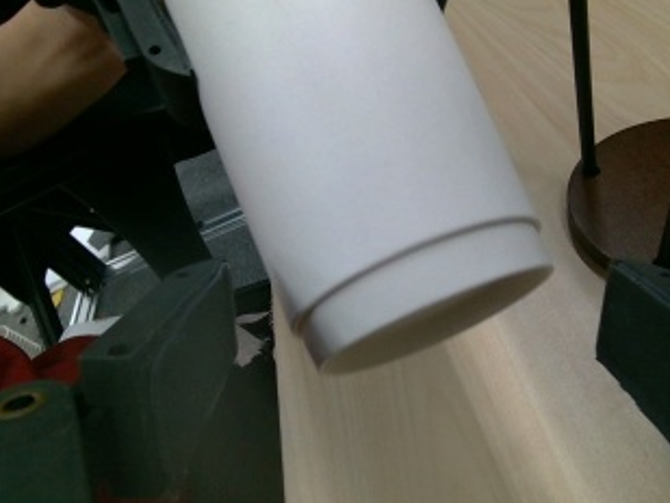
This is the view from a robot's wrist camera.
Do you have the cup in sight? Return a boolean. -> true
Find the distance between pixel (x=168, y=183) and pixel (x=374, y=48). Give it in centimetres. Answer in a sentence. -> The actual distance between pixel (x=168, y=183) and pixel (x=374, y=48) is close to 40.3 centimeters.
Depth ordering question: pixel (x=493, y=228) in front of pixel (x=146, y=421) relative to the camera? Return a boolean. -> false
